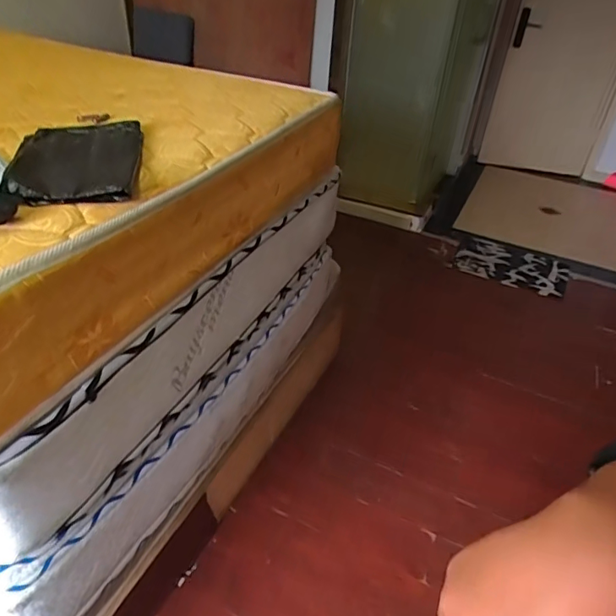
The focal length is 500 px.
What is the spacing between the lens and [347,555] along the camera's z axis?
1.379 m

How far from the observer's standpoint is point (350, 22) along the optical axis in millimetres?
2069

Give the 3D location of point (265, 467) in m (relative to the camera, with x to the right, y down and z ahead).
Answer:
(-0.141, 0.532, 1.658)

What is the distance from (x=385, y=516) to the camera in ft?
4.837

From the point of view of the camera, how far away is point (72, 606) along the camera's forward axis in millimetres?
814

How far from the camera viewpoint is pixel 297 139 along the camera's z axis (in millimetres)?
1072

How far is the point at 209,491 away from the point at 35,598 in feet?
2.012

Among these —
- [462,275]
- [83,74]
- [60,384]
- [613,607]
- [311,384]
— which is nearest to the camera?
[613,607]

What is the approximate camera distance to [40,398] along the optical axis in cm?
62.7

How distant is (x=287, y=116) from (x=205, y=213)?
1.230 ft

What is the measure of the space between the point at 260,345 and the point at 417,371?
42.24 inches

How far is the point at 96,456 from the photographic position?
0.747 m

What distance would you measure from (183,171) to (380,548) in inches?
45.34

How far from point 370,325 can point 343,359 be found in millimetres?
244

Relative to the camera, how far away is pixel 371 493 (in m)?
1.530

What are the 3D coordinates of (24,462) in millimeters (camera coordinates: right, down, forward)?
(-351, 192, 617)

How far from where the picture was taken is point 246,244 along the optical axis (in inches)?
39.47

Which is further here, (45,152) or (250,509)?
(250,509)

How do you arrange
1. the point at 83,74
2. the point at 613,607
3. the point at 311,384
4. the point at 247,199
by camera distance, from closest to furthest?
the point at 613,607 → the point at 247,199 → the point at 83,74 → the point at 311,384

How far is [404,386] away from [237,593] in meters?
1.010

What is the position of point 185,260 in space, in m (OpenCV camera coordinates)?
(-0.209, -0.081, 0.845)

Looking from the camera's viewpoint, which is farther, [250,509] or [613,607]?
[250,509]

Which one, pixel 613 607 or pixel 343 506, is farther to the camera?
pixel 343 506
